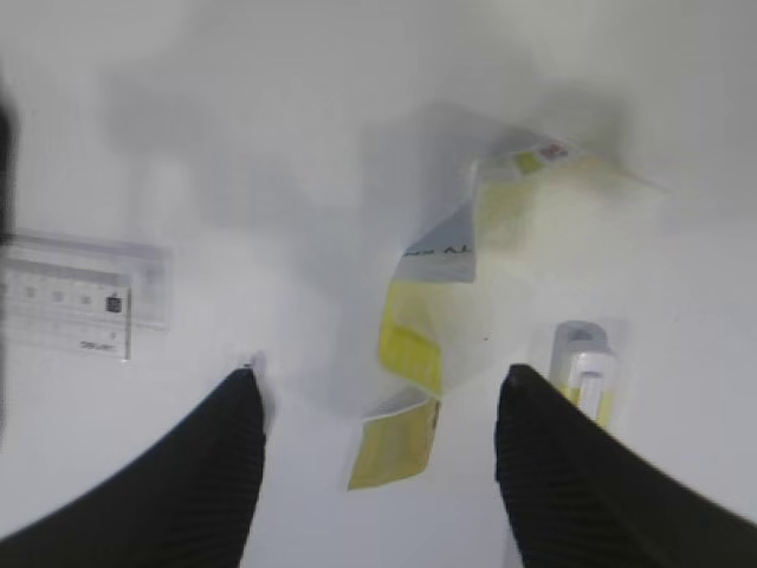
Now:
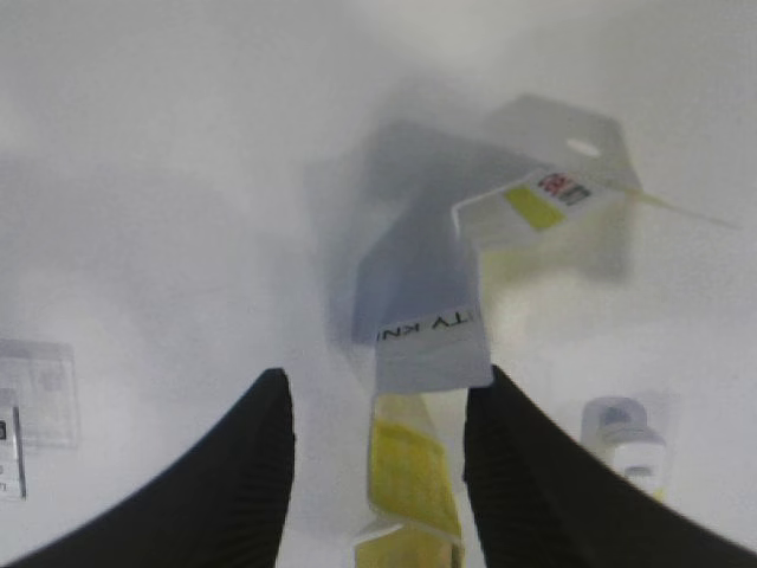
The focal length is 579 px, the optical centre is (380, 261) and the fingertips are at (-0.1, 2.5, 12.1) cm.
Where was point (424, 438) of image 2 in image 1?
[427, 340]
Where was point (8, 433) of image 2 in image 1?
[122, 308]
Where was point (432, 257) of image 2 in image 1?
[451, 198]
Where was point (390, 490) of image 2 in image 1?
[395, 359]
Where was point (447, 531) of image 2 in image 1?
[431, 390]
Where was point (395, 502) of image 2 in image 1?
[397, 367]
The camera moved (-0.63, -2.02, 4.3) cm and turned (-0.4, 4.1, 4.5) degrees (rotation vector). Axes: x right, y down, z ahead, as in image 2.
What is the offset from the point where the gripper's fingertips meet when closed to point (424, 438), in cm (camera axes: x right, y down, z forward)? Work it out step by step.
Same point in image 1: (427, 340)
Lens distortion: small
With the camera's turn undone = (427, 340) rotated by (0.4, -4.1, -4.5) degrees = (391, 333)
Shift in y = 333 - 438 = -105 px
Pixels from centre = 333 - 261 = 72 px
Depth = (focal length * move down - pixels from centre * move ahead) / shift = (579 * (-2.02) - 72 * 4.3) / (-105) = (-1169.58 - 309.6) / (-105) = -1479.18 / (-105) = 14.1 cm
Right of the camera = (x - centre x) * depth / focal length = (424 - 380) * 14.1 / 579 = 1.1 cm
Down from the camera = (y - centre y) * depth / focal length = (438 - 261) * 14.1 / 579 = 4.3 cm
From the fingertips = (right, down, depth) - fingertips = (1.1, 4.3, 14.1) - (-0.1, 2.5, 12.1) = (1.2, 1.8, 2.0) cm
If I closed now, would that point be between the fingertips? no
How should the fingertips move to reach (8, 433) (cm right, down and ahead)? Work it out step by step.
Same point in image 1: (122, 308)
Lens distortion: small
With the camera's turn undone = (122, 308) rotated by (0.4, -4.1, -4.5) degrees = (75, 328)
Shift in y = 328 - 433 = -105 px
Pixels from centre = 328 - 261 = 67 px
Depth = (focal length * move down - pixels from centre * move ahead) / shift = (579 * (-2.02) - 67 * 4.3) / (-105) = (-1169.58 - 288.1) / (-105) = -1457.68 / (-105) = 13.9 cm
Right of the camera = (x - centre x) * depth / focal length = (8 - 380) * 13.9 / 579 = -8.9 cm
Down from the camera = (y - centre y) * depth / focal length = (433 - 261) * 13.9 / 579 = 4.1 cm
From the fingertips = (right, down, depth) - fingertips = (-8.9, 4.1, 13.9) - (-0.1, 2.5, 12.1) = (-8.8, 1.6, 1.8) cm
If I closed now, would that point be between the fingertips? no
